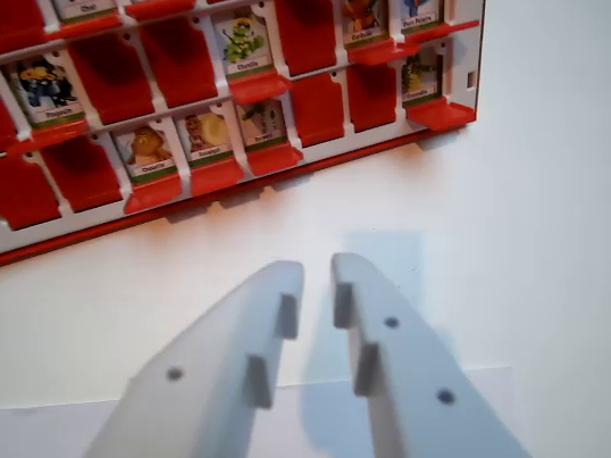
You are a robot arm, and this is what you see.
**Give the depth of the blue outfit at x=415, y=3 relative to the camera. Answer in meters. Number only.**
0.207

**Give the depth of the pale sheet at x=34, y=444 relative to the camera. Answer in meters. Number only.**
0.192

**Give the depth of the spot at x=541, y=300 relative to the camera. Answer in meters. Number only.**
0.231

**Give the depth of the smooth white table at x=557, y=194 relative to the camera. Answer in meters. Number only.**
0.247

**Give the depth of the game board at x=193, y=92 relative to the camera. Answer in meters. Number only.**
0.190

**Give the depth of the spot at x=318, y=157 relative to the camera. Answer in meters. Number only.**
0.227

